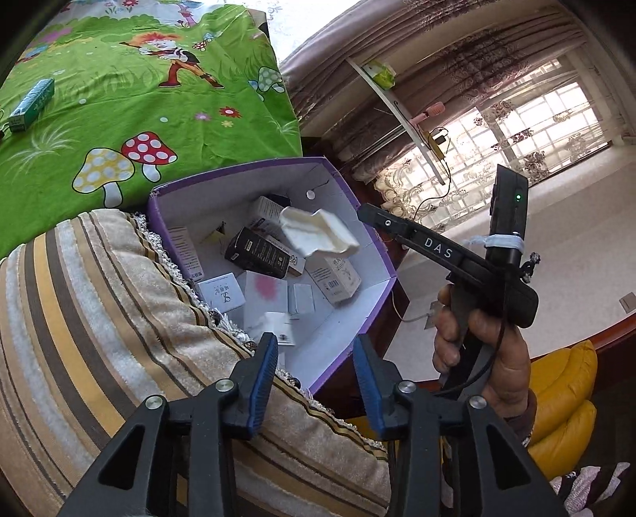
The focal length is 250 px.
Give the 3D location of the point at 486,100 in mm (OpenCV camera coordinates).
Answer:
(1084, -1095, 946)

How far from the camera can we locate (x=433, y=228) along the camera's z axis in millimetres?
1563

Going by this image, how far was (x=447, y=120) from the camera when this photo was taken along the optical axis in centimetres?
111.6

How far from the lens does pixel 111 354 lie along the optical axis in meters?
0.073

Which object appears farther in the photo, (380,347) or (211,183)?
(380,347)

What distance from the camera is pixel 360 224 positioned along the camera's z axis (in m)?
0.412

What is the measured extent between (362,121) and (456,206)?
86.4 centimetres

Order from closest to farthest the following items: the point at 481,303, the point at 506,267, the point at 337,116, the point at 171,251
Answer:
the point at 506,267 → the point at 481,303 → the point at 171,251 → the point at 337,116

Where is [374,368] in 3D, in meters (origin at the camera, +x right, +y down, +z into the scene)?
(0.024, 0.037, 0.090)

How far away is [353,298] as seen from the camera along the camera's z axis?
437 millimetres

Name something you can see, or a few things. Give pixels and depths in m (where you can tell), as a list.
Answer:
- box (370, 243): 0.414 m
- striped cushion (92, 318)
- small white carton (274, 330)

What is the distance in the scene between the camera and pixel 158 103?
0.202 meters

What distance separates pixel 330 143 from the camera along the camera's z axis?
5.306 feet

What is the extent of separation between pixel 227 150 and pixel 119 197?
0.473ft

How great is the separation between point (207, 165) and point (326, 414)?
0.257 m

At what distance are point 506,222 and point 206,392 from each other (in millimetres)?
202

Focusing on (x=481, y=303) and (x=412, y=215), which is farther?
(x=412, y=215)

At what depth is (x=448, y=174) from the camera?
4.161ft
